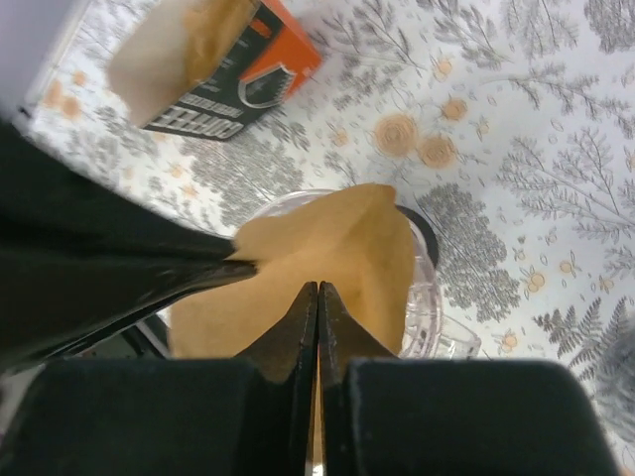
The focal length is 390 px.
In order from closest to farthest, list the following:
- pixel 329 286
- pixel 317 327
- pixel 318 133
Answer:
1. pixel 317 327
2. pixel 329 286
3. pixel 318 133

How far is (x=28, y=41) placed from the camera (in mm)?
499

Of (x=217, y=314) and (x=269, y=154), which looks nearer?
(x=217, y=314)

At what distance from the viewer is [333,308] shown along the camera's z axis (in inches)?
4.35

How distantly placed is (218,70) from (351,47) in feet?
0.482

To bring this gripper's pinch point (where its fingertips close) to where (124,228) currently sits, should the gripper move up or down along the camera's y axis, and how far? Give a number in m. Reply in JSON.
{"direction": "up", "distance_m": 0.023}

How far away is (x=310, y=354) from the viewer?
0.266 ft

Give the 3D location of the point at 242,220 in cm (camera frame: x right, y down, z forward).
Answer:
(-8.5, -2.3, 41.9)

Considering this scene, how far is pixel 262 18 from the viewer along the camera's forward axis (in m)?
0.265

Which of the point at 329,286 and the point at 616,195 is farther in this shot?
the point at 616,195

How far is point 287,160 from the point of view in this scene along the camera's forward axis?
396 mm

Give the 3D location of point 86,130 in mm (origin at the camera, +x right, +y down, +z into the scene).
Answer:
(-290, -138, 475)

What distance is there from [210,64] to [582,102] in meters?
0.296

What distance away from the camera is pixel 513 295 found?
342mm

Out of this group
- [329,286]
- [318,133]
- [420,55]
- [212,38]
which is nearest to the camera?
[329,286]

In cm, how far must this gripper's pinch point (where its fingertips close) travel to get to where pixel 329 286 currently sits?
1.3

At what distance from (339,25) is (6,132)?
353 mm

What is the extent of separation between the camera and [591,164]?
31.3cm

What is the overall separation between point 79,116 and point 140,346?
0.968ft

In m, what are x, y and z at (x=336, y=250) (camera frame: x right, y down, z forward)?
(0.006, 0.003, 0.145)

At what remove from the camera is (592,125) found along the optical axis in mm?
310

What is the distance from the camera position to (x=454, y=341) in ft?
1.188

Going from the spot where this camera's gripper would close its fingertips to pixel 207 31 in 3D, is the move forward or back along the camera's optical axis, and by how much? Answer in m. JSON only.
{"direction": "forward", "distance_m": 0.140}

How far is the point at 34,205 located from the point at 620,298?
39.1 cm

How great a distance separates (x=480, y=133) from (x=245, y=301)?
0.888 ft

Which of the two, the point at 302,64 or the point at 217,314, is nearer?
the point at 217,314

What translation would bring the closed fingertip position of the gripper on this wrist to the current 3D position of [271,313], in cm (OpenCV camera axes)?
(-1.9, 1.1, 1.6)
